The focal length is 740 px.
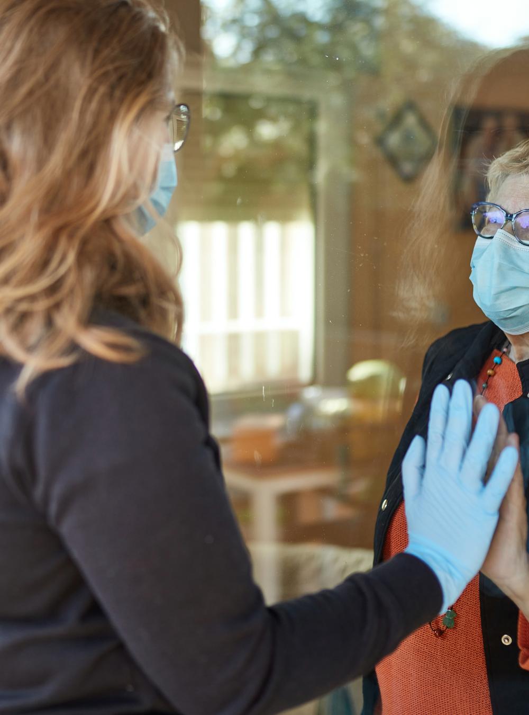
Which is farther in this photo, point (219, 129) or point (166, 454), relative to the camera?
point (219, 129)

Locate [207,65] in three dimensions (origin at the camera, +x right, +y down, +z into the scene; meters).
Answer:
(-0.26, -1.30, 3.28)

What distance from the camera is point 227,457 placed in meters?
2.87

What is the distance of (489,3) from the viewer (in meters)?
2.33

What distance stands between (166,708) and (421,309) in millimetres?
1283

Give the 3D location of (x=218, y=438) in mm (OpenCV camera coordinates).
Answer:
(-192, 338, 3084)

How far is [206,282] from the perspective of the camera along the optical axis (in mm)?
3623

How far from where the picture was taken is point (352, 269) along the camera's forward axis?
1.72 m

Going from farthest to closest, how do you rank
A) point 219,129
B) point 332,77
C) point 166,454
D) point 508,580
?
point 219,129, point 332,77, point 508,580, point 166,454

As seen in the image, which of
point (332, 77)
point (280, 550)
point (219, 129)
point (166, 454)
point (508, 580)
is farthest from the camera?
point (219, 129)

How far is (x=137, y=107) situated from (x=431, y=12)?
2.31 meters

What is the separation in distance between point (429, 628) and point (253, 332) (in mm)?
2617

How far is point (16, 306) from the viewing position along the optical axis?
0.68 metres

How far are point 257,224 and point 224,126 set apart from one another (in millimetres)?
538

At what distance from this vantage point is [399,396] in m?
2.13

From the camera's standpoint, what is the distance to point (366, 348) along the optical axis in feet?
7.93

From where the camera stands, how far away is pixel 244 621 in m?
0.69

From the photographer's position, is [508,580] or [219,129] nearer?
[508,580]

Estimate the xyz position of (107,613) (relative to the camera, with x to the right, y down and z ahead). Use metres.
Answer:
(-0.15, 0.24, 0.69)

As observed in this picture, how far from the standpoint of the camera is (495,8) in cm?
230

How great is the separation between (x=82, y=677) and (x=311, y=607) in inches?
9.2

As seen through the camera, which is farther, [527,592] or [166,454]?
[527,592]

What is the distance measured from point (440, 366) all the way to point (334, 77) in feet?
6.18
